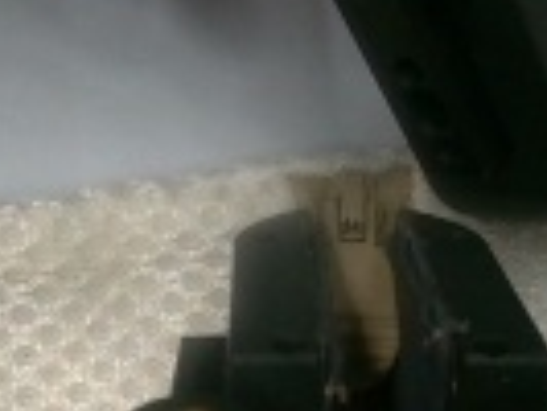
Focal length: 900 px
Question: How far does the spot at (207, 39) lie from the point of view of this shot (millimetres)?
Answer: Approx. 134 millimetres.

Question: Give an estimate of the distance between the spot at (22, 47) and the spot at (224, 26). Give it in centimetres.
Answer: Approx. 3.0 centimetres.

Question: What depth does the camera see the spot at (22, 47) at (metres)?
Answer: Approx. 0.134 metres.

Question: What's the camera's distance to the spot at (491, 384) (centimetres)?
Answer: Approx. 6.7 centimetres.

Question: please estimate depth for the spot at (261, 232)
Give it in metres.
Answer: Approx. 0.091 metres.

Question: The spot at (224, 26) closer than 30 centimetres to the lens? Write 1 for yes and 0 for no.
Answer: 1

